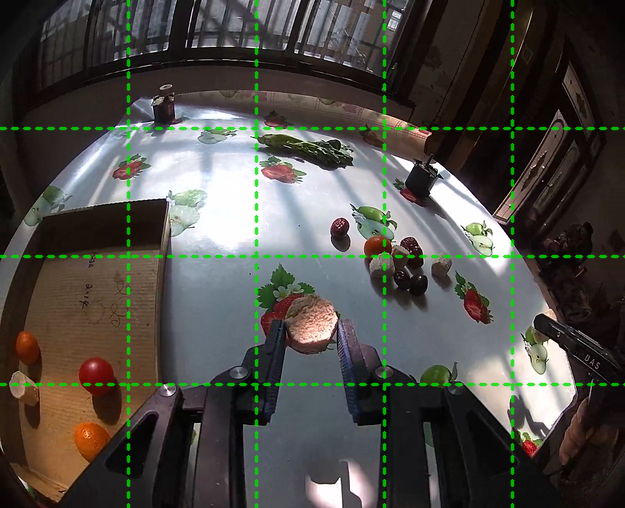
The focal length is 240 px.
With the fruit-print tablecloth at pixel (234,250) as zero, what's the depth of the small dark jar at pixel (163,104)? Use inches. It's 5.9 inches farther away.
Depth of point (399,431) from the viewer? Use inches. Depth: 1.9 inches.
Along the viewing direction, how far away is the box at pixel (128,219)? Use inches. Depth: 8.1 inches.
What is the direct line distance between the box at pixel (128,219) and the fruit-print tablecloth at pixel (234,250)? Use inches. 5.2 inches
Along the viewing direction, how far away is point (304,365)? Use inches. I'd say 7.3 inches.
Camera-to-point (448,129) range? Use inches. Estimated at 44.7 inches.
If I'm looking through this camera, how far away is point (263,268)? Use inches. Approximately 9.4 inches.
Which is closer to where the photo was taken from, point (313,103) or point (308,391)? Point (308,391), I think.
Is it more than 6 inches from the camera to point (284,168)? yep
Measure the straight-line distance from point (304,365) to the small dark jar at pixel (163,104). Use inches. Looks like 23.9 inches.
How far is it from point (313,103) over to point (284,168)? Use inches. I'd say 12.2 inches.
